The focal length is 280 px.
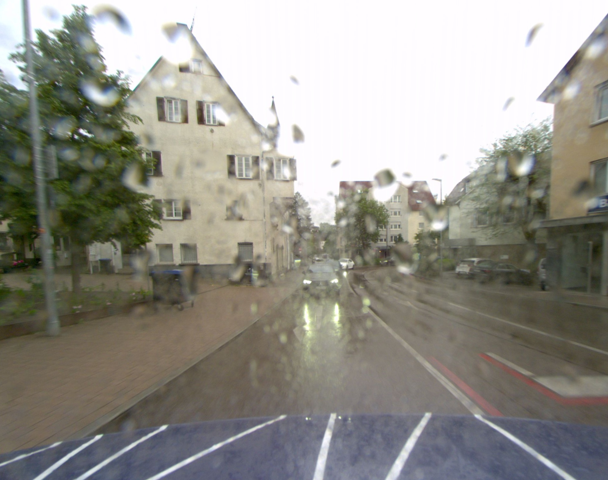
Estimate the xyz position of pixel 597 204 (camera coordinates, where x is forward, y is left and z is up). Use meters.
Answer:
(9.35, -10.78, 1.33)

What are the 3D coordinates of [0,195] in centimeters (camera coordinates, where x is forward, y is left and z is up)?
(758, 700, 96)

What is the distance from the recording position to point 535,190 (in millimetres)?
18318

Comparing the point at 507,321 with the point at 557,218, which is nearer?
the point at 557,218

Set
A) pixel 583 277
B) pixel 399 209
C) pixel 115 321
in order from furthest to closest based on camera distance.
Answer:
pixel 399 209
pixel 583 277
pixel 115 321

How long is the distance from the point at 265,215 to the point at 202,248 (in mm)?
4491

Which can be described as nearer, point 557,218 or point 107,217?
point 107,217

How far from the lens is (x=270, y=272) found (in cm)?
1908

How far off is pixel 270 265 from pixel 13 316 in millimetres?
13021

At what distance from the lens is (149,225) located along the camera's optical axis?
10.6 meters

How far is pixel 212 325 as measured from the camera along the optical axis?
313 inches

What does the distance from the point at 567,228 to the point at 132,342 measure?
586 inches

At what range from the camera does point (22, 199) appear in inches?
315

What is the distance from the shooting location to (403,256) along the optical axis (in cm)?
5262

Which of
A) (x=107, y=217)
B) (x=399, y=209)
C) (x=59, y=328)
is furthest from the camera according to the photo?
(x=399, y=209)

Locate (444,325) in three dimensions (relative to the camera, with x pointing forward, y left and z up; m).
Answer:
(6.79, -3.71, -2.24)

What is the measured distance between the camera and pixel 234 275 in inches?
742

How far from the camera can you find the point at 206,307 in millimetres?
10793

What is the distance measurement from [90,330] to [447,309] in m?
10.4

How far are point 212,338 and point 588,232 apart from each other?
13791 millimetres

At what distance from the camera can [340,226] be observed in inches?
2114

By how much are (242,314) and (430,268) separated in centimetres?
1851

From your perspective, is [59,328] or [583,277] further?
[583,277]
